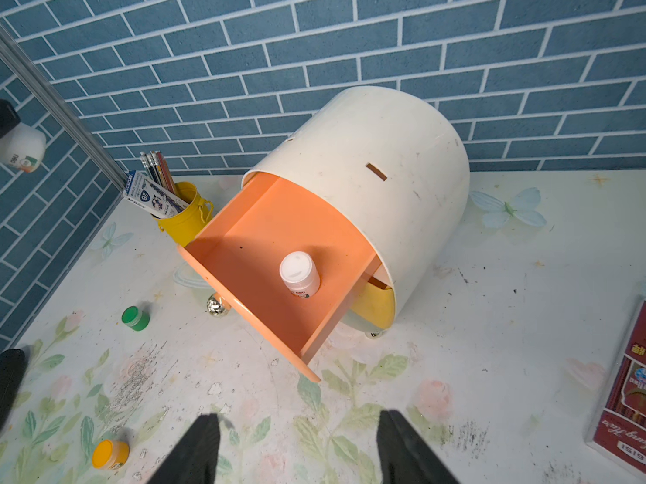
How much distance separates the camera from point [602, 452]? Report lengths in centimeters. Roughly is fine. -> Close to 34 cm.
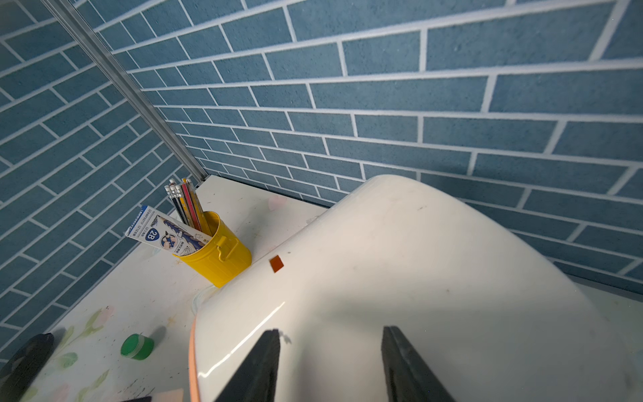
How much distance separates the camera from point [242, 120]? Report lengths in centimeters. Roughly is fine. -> Close to 45 cm.
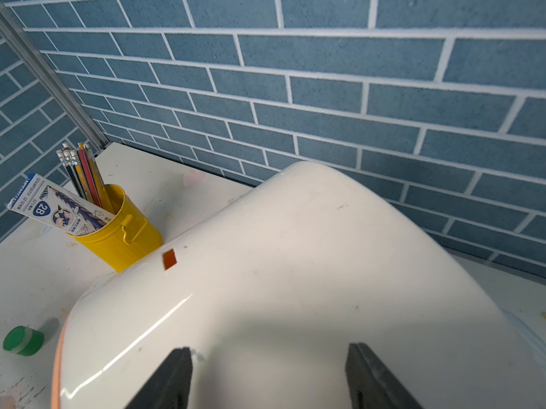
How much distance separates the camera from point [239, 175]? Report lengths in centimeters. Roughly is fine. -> Close to 53 cm.
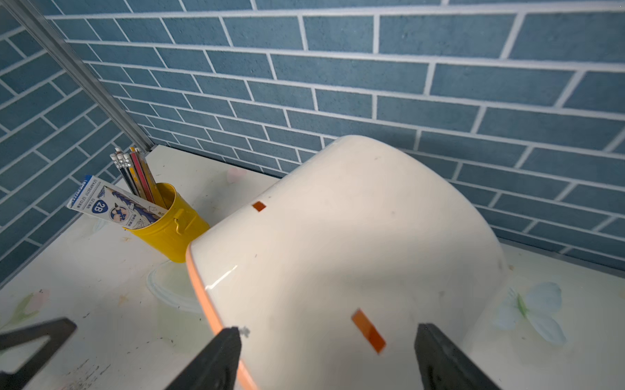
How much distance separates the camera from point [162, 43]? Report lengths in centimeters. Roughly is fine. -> Close to 42 cm.
